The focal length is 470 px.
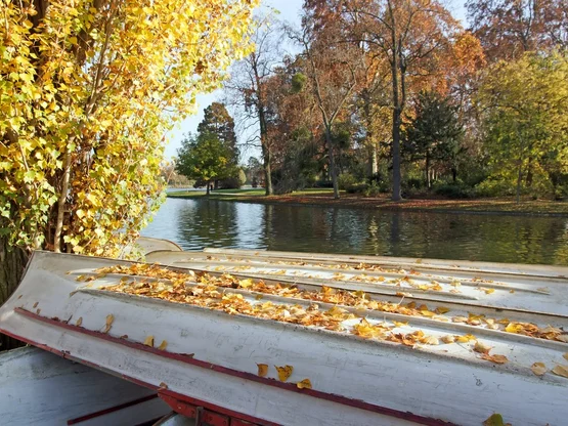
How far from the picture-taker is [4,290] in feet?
17.9

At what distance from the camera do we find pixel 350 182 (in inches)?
1603

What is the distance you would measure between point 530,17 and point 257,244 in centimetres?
3440

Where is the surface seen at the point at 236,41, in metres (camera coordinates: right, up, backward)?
(-0.63, 2.29, -6.23)

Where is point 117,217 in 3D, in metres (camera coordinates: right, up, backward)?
(-2.14, -0.06, -6.02)

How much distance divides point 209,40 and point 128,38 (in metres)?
1.19

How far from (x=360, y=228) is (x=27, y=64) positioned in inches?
676

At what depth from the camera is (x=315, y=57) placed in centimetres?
3495

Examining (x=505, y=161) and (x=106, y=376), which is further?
(x=505, y=161)

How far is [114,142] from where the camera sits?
5414mm

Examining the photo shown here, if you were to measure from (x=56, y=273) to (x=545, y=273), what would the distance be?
543 centimetres

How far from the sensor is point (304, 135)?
142 ft

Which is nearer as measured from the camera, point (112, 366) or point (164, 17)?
point (112, 366)

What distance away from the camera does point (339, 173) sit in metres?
45.1

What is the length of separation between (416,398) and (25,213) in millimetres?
4456

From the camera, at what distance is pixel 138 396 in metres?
4.41

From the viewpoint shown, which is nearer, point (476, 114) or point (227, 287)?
point (227, 287)

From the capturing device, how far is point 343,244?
53.3 ft

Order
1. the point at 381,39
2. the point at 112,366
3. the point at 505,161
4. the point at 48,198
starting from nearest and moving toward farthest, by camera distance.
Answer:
the point at 112,366
the point at 48,198
the point at 505,161
the point at 381,39

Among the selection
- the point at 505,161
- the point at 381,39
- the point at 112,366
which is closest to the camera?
the point at 112,366

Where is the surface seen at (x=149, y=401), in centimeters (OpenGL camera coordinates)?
(-127, -178, -442)

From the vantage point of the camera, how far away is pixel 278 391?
275 centimetres

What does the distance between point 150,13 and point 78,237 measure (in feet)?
8.87
